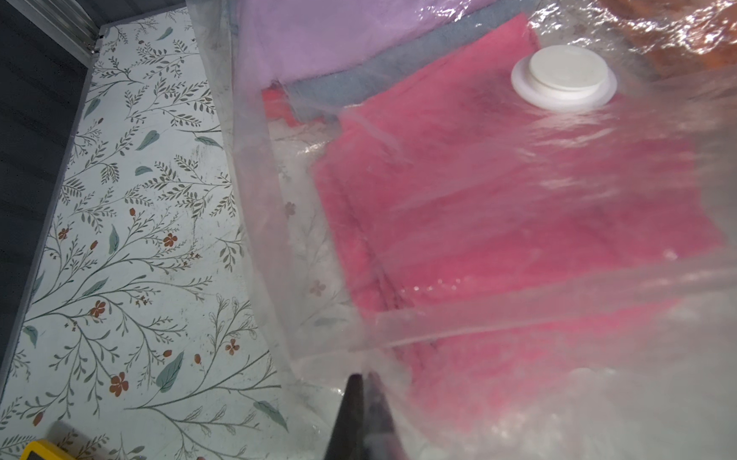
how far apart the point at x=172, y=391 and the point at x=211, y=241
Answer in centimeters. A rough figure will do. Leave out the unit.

13

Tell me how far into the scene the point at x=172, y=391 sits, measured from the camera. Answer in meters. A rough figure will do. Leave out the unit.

0.24

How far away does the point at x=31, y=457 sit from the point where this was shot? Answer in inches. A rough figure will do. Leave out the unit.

9

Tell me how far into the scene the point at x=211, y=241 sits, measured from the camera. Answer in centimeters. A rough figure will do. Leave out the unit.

28

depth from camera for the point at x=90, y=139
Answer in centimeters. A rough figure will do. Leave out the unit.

35

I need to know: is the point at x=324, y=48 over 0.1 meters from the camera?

Yes

